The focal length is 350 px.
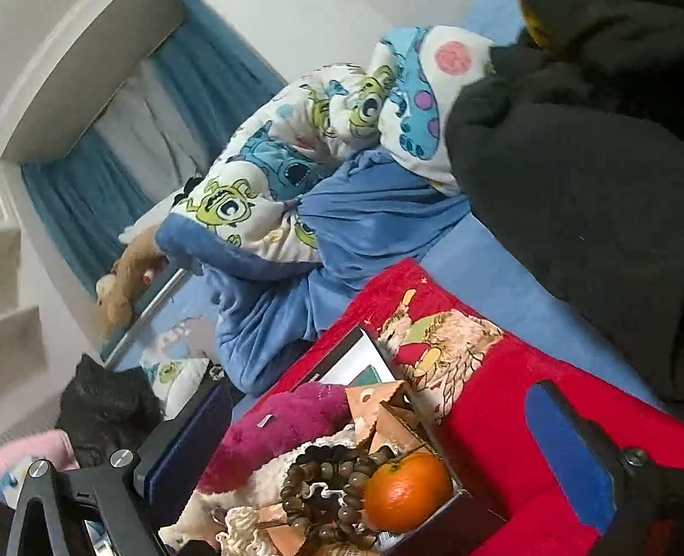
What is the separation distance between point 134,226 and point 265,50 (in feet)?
3.952

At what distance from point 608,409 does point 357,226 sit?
2.320ft

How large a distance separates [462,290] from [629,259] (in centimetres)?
29.6

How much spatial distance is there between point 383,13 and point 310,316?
117.0cm

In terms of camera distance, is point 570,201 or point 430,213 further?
point 430,213

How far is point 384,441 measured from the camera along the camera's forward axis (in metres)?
0.179

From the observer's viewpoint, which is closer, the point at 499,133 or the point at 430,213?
the point at 499,133

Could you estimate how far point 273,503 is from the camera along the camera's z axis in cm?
20.8

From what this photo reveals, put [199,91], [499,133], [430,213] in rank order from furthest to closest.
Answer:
[199,91]
[430,213]
[499,133]

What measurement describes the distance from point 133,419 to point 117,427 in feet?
0.299

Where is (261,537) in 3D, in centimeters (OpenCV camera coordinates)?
(-4.9, 14.4, 15.2)

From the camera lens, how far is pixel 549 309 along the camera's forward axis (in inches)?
8.89

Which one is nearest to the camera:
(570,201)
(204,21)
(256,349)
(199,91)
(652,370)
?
(652,370)

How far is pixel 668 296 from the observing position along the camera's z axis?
0.245 ft

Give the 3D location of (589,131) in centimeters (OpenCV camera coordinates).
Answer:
(10.7, -6.5, 11.4)

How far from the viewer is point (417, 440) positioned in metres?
0.160

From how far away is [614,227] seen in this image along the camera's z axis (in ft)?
0.327

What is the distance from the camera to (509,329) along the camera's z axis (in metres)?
0.252

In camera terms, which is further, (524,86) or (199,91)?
(199,91)

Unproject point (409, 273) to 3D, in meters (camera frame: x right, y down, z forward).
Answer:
(0.108, -0.007, 0.555)

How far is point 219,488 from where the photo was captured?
21.0 centimetres

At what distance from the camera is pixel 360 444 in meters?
0.197

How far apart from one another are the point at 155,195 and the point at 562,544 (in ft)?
7.283
